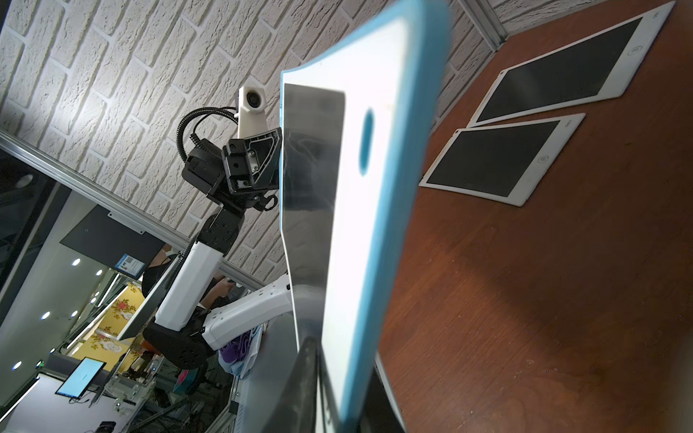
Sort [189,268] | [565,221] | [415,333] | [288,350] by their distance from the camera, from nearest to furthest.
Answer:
[565,221], [415,333], [189,268], [288,350]

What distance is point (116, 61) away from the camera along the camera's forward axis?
594mm

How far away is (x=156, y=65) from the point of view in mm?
609

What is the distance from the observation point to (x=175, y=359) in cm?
46.6

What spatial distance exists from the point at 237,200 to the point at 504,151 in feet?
1.509

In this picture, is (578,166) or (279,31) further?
(279,31)

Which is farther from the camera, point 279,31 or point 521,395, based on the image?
point 279,31

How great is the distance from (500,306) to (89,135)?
3.169ft

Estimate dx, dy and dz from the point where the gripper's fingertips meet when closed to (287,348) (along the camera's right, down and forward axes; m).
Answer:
(-0.131, 0.290, 0.561)

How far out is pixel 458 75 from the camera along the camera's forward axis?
28.57 inches

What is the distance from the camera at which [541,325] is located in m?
0.258

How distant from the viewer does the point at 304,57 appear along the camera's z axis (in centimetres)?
65.1

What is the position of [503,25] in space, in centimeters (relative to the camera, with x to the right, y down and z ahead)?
(45.6, -47.4, 65.7)

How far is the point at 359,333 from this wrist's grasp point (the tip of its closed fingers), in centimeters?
5.2

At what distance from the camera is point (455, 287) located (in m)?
0.362

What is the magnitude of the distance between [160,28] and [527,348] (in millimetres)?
895

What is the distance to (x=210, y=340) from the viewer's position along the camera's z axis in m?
0.492

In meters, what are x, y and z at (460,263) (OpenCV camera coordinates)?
(0.194, 0.074, 0.377)

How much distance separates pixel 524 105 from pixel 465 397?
0.461 m

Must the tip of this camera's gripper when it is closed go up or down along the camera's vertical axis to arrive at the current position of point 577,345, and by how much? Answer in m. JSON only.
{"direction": "down", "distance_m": 0.066}

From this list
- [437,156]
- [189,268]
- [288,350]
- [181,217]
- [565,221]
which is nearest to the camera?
[565,221]

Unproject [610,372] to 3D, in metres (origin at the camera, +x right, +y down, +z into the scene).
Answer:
(0.232, 0.126, 0.205)

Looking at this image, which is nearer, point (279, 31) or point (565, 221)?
point (565, 221)

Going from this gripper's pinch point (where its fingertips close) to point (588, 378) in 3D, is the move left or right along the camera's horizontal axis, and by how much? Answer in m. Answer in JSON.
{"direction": "right", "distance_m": 0.221}

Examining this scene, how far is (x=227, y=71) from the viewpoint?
25.04 inches

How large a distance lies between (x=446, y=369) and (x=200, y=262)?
0.409 meters

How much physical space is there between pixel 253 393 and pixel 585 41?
3.359 feet
